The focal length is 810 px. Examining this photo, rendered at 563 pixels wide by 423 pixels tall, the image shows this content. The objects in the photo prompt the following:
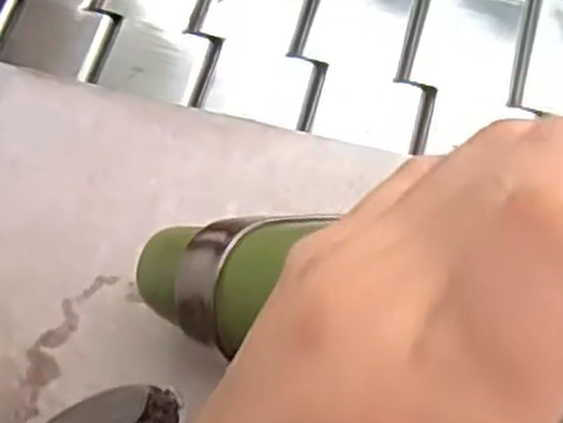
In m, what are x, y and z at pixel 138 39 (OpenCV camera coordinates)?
(-0.088, -0.104, 0.484)

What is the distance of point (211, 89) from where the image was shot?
0.466m

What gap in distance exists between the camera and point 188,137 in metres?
0.399

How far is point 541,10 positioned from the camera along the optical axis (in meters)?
0.506

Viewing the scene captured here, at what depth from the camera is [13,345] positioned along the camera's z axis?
354mm

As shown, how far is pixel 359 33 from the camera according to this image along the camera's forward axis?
496mm

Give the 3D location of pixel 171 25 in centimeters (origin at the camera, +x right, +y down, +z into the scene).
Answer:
(-6.9, -11.3, 48.9)

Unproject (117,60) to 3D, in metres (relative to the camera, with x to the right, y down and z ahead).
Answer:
(-0.099, -0.090, 0.475)

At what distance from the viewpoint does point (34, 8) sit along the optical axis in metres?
0.488

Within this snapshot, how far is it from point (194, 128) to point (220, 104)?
2.51 inches

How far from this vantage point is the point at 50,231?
379 mm

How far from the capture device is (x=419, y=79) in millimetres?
485

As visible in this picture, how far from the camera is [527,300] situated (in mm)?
121
